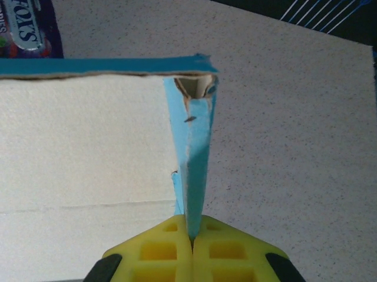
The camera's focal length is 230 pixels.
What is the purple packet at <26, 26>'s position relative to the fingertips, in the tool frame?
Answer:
left 22.9 cm / up 7.8 cm / forward 28.7 cm
